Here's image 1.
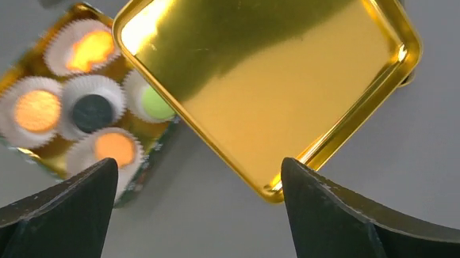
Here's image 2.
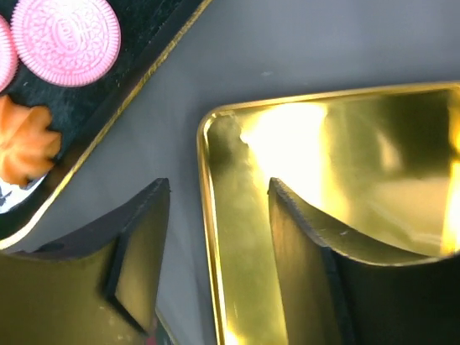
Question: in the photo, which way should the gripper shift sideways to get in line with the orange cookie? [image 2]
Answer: Left.

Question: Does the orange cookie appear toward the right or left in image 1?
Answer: Left.

